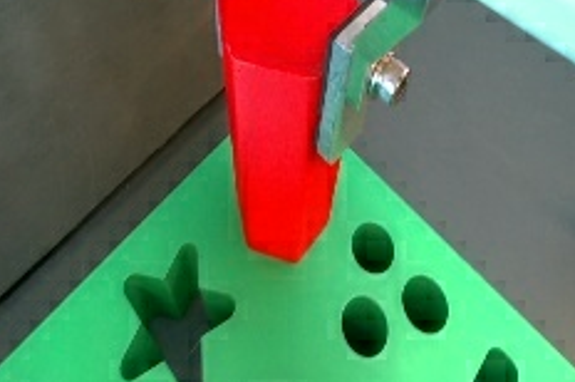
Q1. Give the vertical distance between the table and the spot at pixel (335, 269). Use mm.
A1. 48 millimeters

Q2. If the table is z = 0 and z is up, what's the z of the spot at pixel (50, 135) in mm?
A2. 42 millimeters

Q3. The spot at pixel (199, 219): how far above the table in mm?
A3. 48 millimeters

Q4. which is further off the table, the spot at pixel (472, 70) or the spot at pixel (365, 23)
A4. The spot at pixel (365, 23)

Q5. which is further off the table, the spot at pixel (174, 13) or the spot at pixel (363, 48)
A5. The spot at pixel (363, 48)

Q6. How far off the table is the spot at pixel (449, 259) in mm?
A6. 48 millimeters

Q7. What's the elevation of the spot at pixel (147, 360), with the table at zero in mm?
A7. 29 millimeters

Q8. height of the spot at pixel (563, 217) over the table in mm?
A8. 0 millimeters

